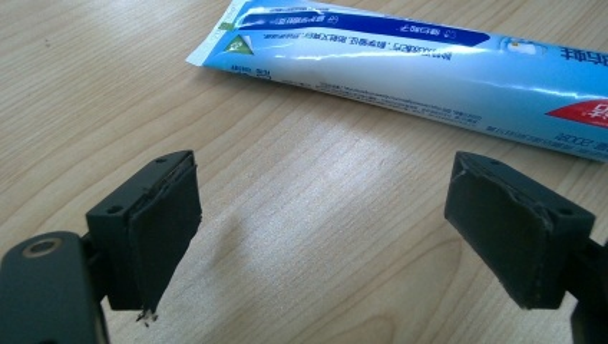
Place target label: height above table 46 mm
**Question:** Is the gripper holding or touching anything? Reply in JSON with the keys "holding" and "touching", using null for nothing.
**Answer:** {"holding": null, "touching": null}

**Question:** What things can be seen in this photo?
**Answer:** A blue and white toothpaste-style tube, a wood-grain surface and two black gripper fingers are in view.

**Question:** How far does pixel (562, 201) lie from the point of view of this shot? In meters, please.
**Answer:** 0.067 m.

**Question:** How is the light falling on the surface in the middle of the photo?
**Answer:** Light reflects off the middle of the surface, leaving a pale, shiny patch.

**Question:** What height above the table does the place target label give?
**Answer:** The label gives a height of 46 mm above the table.

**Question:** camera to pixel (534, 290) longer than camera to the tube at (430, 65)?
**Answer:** No.

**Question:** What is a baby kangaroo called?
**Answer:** A joey

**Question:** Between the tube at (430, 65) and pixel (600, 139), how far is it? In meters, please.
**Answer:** 0.065 m.

